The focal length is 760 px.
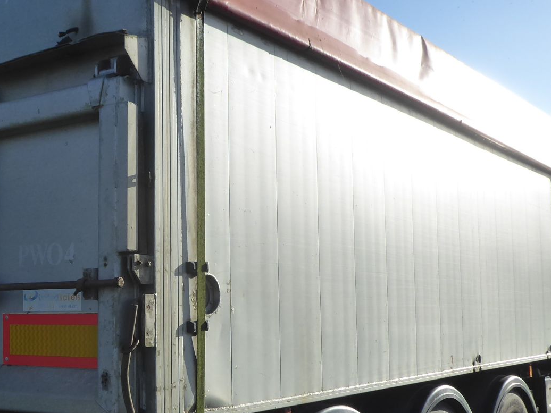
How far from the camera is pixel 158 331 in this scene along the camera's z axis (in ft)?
9.23

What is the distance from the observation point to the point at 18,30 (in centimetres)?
335

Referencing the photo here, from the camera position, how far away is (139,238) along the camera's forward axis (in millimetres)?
2853

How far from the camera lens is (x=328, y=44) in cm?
425

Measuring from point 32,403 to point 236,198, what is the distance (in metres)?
1.23

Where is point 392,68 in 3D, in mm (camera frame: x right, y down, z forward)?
(736, -874, 4938)

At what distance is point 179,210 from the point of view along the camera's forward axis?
302 centimetres

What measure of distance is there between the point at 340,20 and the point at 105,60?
6.10 ft

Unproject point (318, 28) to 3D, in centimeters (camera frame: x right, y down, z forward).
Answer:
(23, -96, 420)

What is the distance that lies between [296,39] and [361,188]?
996mm

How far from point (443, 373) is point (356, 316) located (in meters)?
1.30

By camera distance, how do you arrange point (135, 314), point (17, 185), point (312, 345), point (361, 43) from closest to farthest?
point (135, 314), point (17, 185), point (312, 345), point (361, 43)

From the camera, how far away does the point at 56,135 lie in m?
3.13

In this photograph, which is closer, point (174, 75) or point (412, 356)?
point (174, 75)

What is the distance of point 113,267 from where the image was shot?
281 centimetres

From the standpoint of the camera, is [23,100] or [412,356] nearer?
[23,100]

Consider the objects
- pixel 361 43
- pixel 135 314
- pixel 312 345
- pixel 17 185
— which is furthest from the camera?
pixel 361 43

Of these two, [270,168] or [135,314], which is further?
[270,168]

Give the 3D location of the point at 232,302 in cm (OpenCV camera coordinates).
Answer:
(-19, 42, 324)

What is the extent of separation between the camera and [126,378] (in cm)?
268

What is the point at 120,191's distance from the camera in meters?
2.83

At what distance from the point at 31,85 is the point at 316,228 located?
62.6 inches

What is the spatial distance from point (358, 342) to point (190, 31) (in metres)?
1.97
